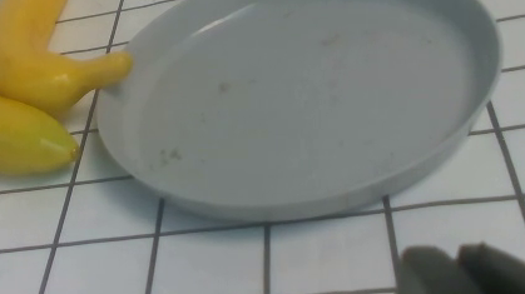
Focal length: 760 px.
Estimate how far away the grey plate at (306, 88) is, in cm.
34.4
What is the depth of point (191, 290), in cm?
30.6
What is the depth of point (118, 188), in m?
0.366
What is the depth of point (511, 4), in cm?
38.5
